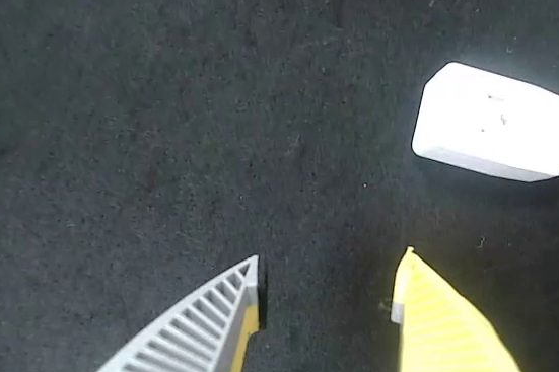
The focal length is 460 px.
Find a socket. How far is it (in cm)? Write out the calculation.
Pixel: (495, 134)
Edge pixels: (495, 176), (522, 81)
Size in the image = sqrt((522 - 495)**2 + (176 - 81)**2) = 99 px
Physical size ~ 3.3 cm
Distance from the camera = focal length * physical size / size in the image = 460 * 3.3 / 99 = 15.3 cm
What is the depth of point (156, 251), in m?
0.17
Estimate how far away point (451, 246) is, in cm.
16.8
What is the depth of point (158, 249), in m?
0.17
